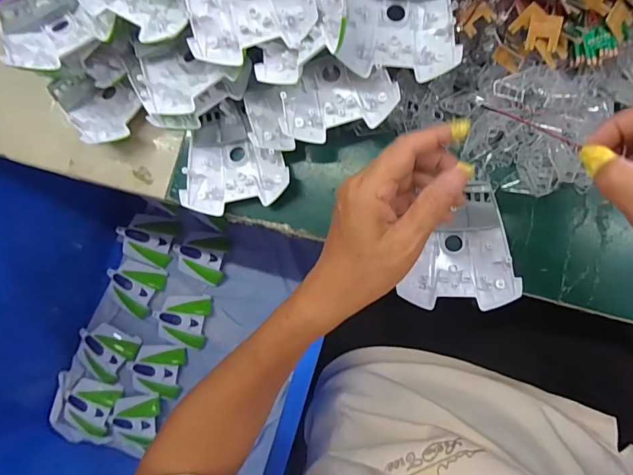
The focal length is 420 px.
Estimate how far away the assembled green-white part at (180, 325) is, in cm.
76.9
